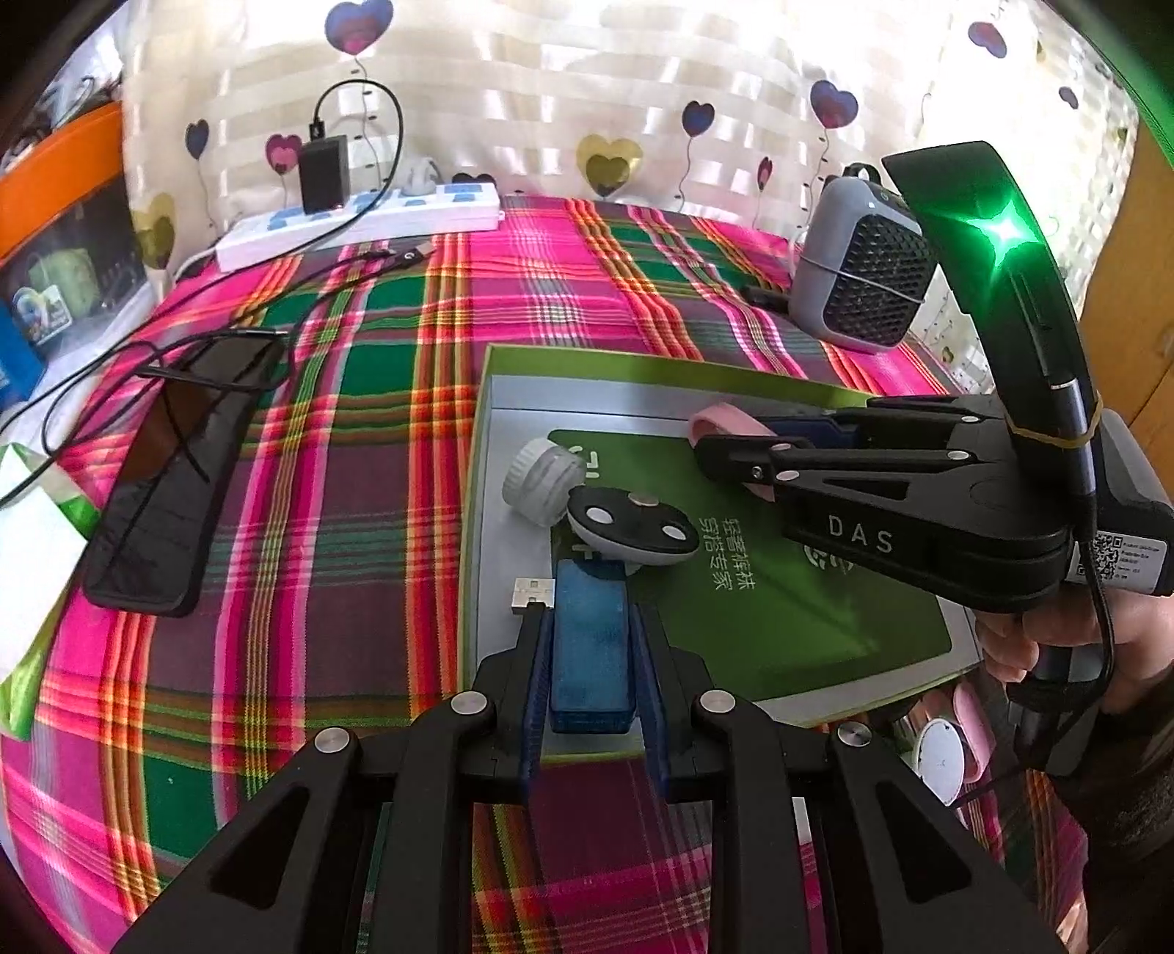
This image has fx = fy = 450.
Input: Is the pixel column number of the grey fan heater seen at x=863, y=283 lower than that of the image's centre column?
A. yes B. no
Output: B
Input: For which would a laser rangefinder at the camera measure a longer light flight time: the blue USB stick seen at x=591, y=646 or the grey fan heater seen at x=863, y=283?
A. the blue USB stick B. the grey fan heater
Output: B
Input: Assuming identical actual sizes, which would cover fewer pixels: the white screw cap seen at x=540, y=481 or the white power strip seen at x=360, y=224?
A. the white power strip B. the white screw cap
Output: A
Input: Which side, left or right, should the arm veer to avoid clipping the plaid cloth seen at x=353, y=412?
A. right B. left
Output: A
